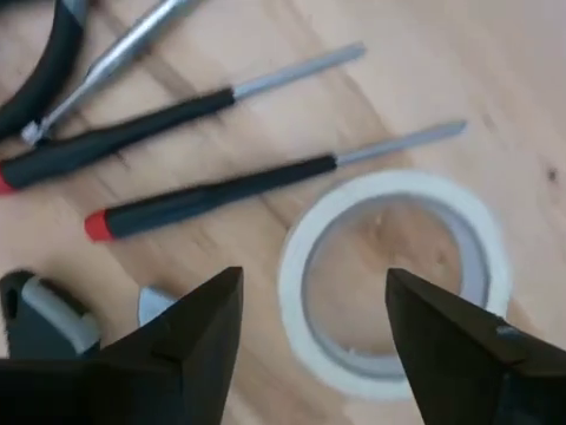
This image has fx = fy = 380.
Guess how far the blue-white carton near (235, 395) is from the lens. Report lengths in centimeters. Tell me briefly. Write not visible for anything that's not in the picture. not visible
What distance is the white tape roll near (296, 278) from the camera at (centimeters)? Tell me briefly. Write not visible for anything that's not in the picture. Close to 15.7 cm.
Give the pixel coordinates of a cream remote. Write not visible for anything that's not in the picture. not visible
